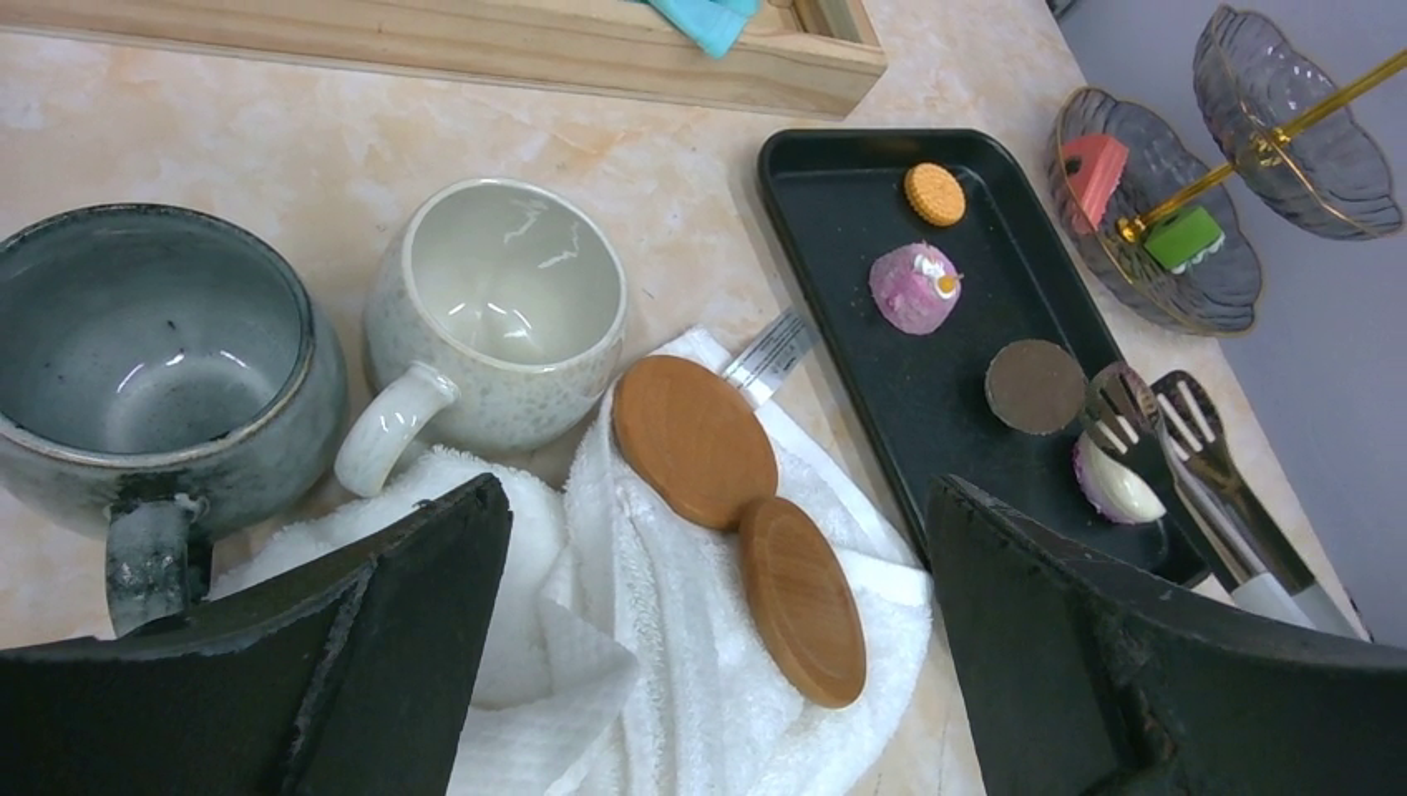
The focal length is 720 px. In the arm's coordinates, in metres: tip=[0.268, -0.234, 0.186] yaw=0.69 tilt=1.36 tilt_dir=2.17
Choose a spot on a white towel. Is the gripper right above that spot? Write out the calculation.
White towel: pixel (637, 700)
Spot straight below the gripper: (582, 589)
Offset right in the picture ≈ 0.015 m
Offset up in the picture ≈ -0.035 m
Picture right, in the arm's axes = (cos(yaw), sin(yaw)) = (cos(0.69), sin(0.69)) = (0.771, 0.637)
Picture up, in the arm's axes = (-sin(yaw), cos(yaw)) = (-0.637, 0.771)
Move = offset right × picture right + offset up × picture up = 0.015 × (0.771, 0.637) + (-0.035) × (-0.637, 0.771) = (0.034, -0.017) m
Target = tip + move = (0.268, -0.234) + (0.034, -0.017) = (0.302, -0.251) m
Distance to move = √(0.034² + (-0.017)²) = 0.038 m
Lined up (within 0.02 m)? 0.038 ≥ 0.02, so no
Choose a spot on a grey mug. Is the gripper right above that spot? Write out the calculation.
Grey mug: pixel (173, 368)
Spot straight below the gripper: (582, 589)
Offset right in the picture ≈ -0.145 m
Offset up in the picture ≈ 0.076 m
Picture right, in the arm's axes = (cos(yaw), sin(yaw)) = (cos(0.69), sin(0.69)) = (0.771, 0.637)
Picture up, in the arm's axes = (-sin(yaw), cos(yaw)) = (-0.637, 0.771)
Move = offset right × picture right + offset up × picture up = -0.145 × (0.771, 0.637) + 0.076 × (-0.637, 0.771) = (-0.160, -0.034) m
Target = tip + move = (0.268, -0.234) + (-0.160, -0.034) = (0.108, -0.268) m
Distance to move = √((-0.160)² + (-0.034)²) = 0.164 m
Lined up (within 0.02 m)? 0.164 ≥ 0.02, so no
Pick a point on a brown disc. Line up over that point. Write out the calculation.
Brown disc: pixel (793, 579)
Spot straight below the gripper: (582, 589)
Offset right in the picture ≈ 0.093 m
Offset up in the picture ≈ 0.017 m
Picture right, in the arm's axes = (cos(yaw), sin(yaw)) = (cos(0.69), sin(0.69)) = (0.771, 0.637)
Picture up, in the arm's axes = (-sin(yaw), cos(yaw)) = (-0.637, 0.771)
Move = offset right × picture right + offset up × picture up = 0.093 × (0.771, 0.637) + 0.017 × (-0.637, 0.771) = (0.061, 0.072) m
Target = tip + move = (0.268, -0.234) + (0.061, 0.072) = (0.329, -0.162) m
Distance to move = √(0.061² + 0.072²) = 0.094 m
Lined up already (within 0.02 m)? 0.094 ≥ 0.02, so no
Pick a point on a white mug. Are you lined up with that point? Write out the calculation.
White mug: pixel (495, 302)
Spot straight below the gripper: (582, 589)
Offset right in the picture ≈ -0.039 m
Offset up in the picture ≈ 0.131 m
Picture right, in the arm's axes = (cos(yaw), sin(yaw)) = (cos(0.69), sin(0.69)) = (0.771, 0.637)
Picture up, in the arm's axes = (-sin(yaw), cos(yaw)) = (-0.637, 0.771)
Move = offset right × picture right + offset up × picture up = -0.039 × (0.771, 0.637) + 0.131 × (-0.637, 0.771) = (-0.114, 0.076) m
Target = tip + move = (0.268, -0.234) + (-0.114, 0.076) = (0.154, -0.158) m
Distance to move = √((-0.114)² + 0.076²) = 0.137 m
Lined up (within 0.02 m)? 0.137 ≥ 0.02, so no
